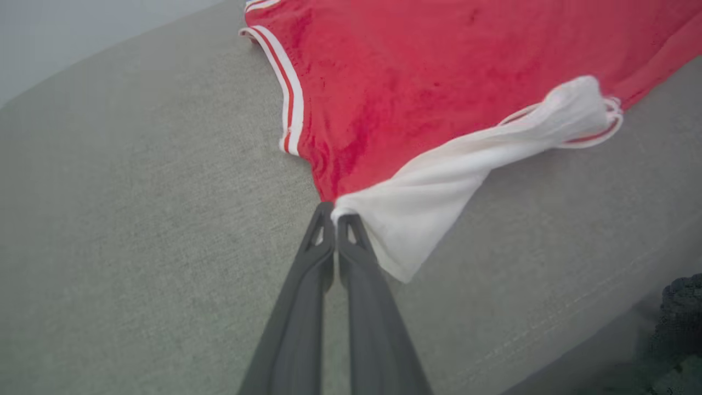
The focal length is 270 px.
<question>Camera-wise, the surface at (209, 95) or the surface at (71, 91), which is closer?</question>
<answer>surface at (209, 95)</answer>
<question>Camera-wise, the surface at (587, 64) or the surface at (516, 355), which is closer?</question>
<answer>surface at (516, 355)</answer>
<question>Camera-wise, the surface at (294, 34) or the surface at (77, 88), which is closer?</question>
<answer>surface at (294, 34)</answer>
<question>Taking depth into account, what's the distance between the surface at (71, 91) and the surface at (294, 34) in cm? Number only.</question>
<answer>27.6</answer>
<question>Work out how far the surface at (144, 57) is from the camera's viewpoint. (in cm) Number only.</question>
<answer>29.3</answer>
